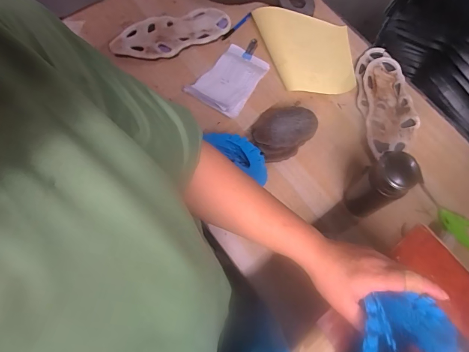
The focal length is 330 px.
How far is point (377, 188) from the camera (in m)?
0.590
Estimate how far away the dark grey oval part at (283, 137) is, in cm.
72.3
